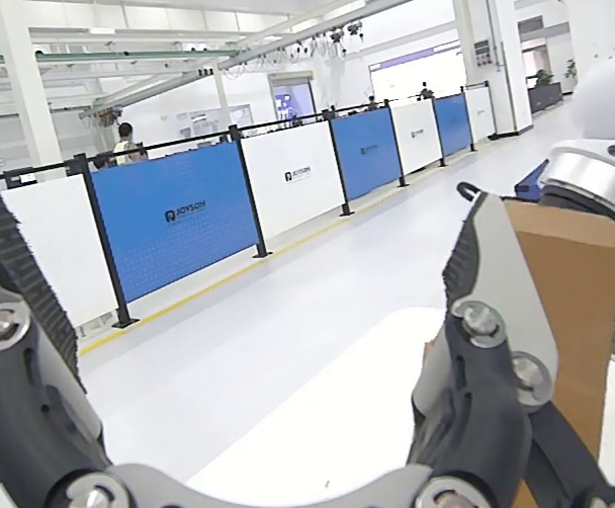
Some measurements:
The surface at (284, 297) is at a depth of 3.026 m.
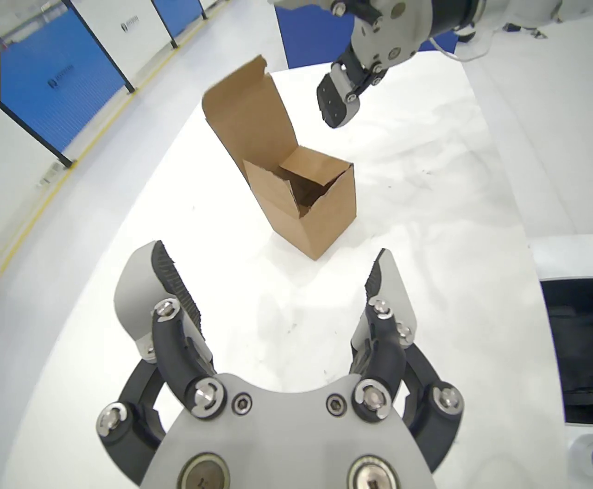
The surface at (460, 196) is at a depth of 0.266 m.
